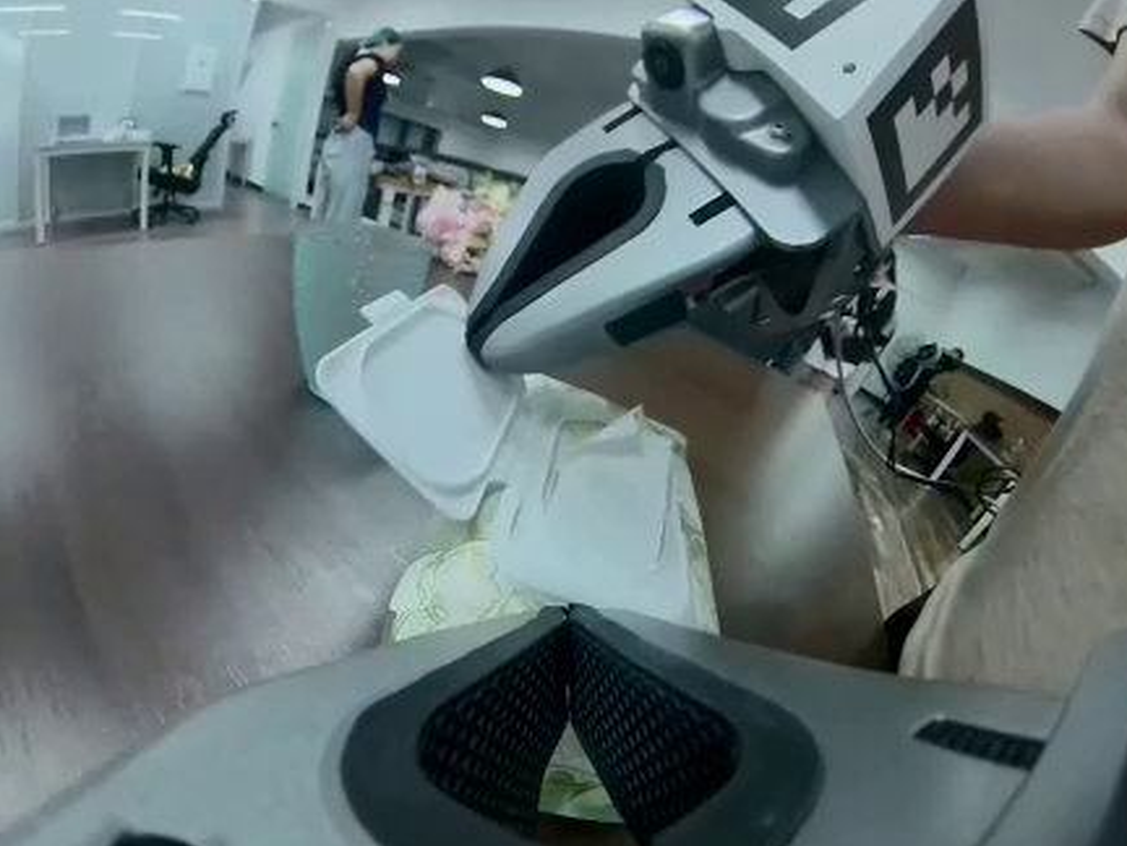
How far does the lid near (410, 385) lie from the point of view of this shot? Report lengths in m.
0.12m.
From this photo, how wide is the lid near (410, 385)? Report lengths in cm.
6cm.
